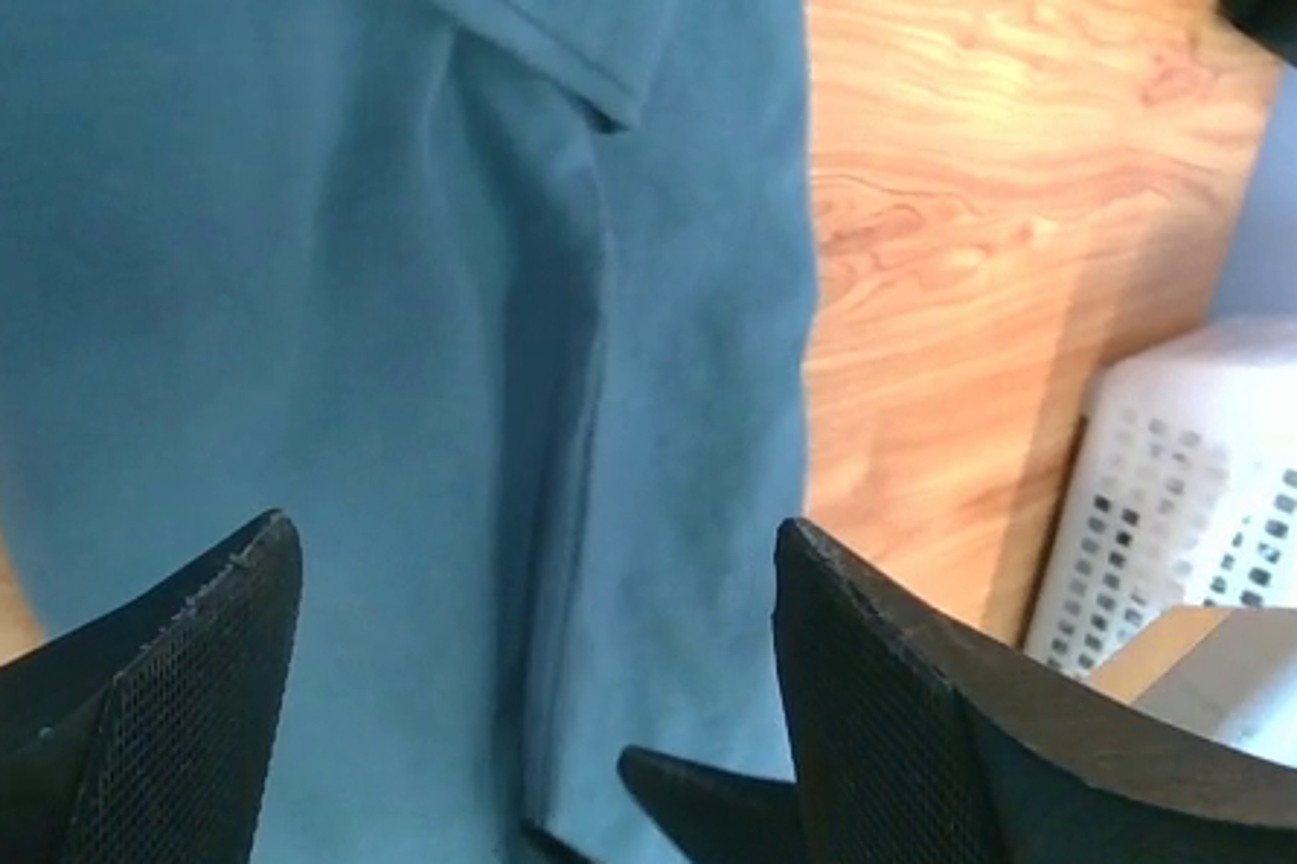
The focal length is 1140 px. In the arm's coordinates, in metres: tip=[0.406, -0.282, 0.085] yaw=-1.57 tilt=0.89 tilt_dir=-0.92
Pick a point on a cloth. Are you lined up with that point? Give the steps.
Cloth: pixel (318, 53)
Going straight down, the gripper lands at: (290, 426)
Error right in the image ≈ 0.009 m
Error up in the image ≈ 0.059 m
Image right, in the arm's axes = (cos(yaw), sin(yaw)) = (cos(-1.57), sin(-1.57)) = (0.001, -1.000)
Image up, in the arm's axes = (-sin(yaw), cos(yaw)) = (1.000, 0.001)
Move = error right × image right + error up × image up = 0.009 × (0.001, -1.000) + 0.059 × (1.000, 0.001) = (0.059, -0.009) m
Goal = tip + move = (0.406, -0.282) + (0.059, -0.009) = (0.465, -0.291) m
Length of the move = √(0.059² + (-0.009)²) = 0.060 m
Lined up (within 0.02 m)? 0.060 ≥ 0.02, so no
